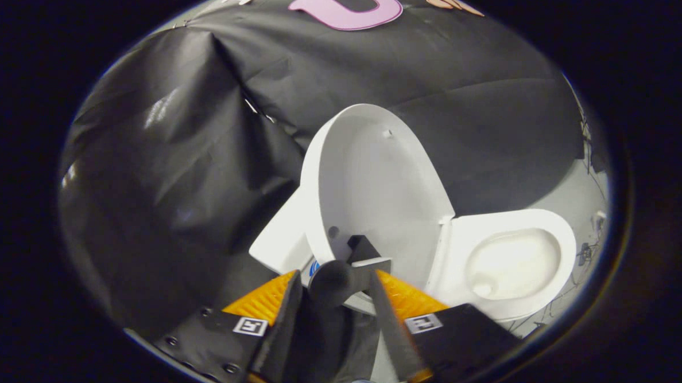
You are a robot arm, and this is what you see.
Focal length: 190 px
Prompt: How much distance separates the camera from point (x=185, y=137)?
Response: 39.6 centimeters

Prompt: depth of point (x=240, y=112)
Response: 51.9 centimeters

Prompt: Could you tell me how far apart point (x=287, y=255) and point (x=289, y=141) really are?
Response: 47.9 centimeters

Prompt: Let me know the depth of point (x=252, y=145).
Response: 52.2 centimeters

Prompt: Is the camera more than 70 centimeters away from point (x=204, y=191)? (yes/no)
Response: no

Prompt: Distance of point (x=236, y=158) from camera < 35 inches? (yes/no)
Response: yes

